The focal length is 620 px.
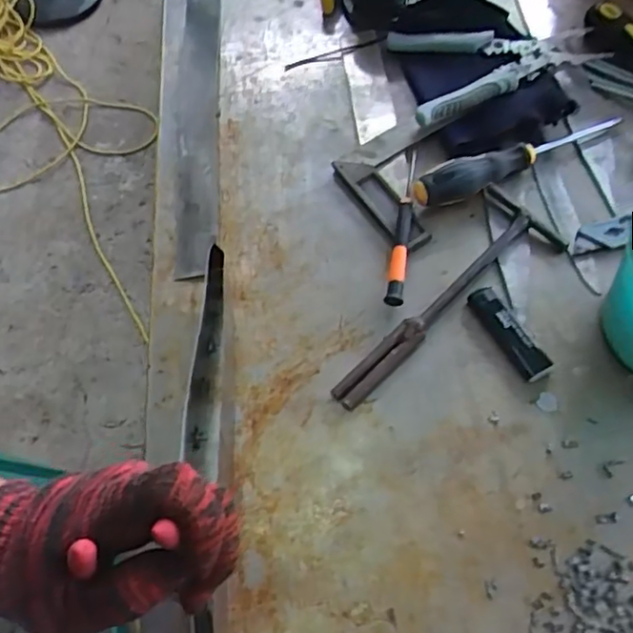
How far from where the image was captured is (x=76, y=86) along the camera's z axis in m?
1.72

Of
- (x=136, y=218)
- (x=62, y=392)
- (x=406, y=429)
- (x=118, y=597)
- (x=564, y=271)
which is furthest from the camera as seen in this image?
(x=136, y=218)

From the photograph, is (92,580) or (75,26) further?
(75,26)

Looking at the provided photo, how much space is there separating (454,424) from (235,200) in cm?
26.9

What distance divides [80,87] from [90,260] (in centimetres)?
58.0

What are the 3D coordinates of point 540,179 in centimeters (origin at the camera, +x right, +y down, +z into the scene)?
(19.7, -12.0, 54.8)

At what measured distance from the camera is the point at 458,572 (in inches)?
15.79

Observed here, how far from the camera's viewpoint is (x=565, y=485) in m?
0.42

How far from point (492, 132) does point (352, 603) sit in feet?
1.33

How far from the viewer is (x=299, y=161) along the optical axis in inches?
22.32

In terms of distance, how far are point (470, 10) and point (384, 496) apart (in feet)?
1.55

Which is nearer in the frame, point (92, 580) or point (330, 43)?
point (92, 580)

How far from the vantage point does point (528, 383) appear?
1.501ft

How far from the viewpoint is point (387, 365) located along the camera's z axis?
46.6 centimetres

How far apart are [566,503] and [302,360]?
0.688ft

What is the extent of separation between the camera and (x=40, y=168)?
1.60 m

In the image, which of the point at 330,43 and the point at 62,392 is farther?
the point at 62,392

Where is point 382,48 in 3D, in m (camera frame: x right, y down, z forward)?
(0.067, -0.271, 0.629)

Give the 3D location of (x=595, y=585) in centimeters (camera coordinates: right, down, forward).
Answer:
(17.6, 17.0, 39.3)

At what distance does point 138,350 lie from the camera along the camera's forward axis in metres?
1.33

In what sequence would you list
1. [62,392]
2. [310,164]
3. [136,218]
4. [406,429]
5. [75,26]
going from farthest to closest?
[75,26] > [136,218] > [62,392] > [310,164] > [406,429]

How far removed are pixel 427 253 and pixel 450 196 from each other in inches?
2.14

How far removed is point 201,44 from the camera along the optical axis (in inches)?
25.18
